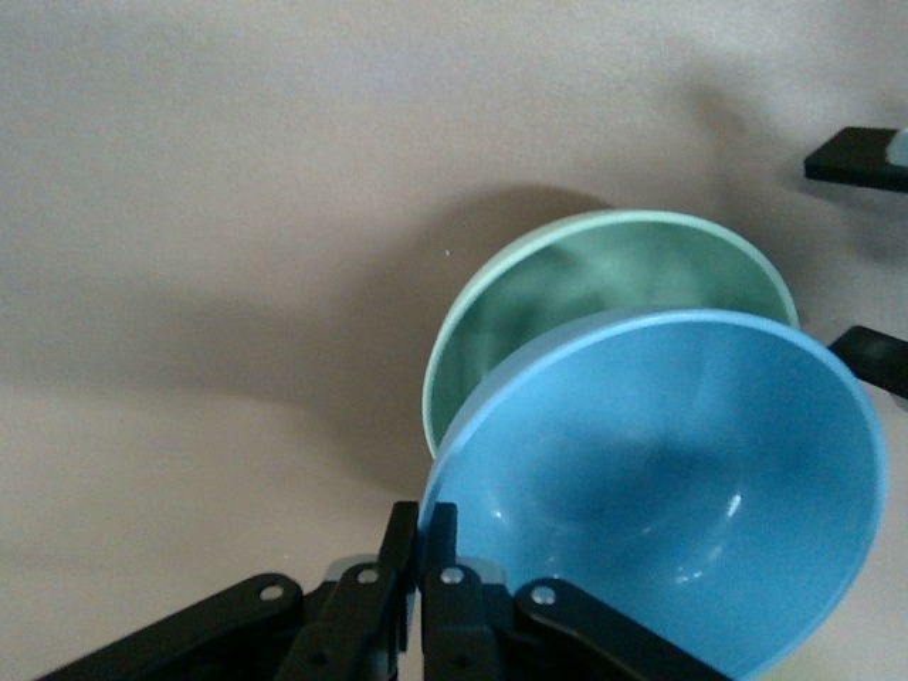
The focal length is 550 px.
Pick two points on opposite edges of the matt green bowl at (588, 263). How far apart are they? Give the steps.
Real size: about 10.8 cm
Edge pixels: (429, 362), (752, 246)
Size in the image = sqrt((752 - 429)^2 + (362 - 246)^2) = 343 px
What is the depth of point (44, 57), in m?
0.177
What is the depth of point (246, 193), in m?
0.201
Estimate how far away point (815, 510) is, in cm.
16.4
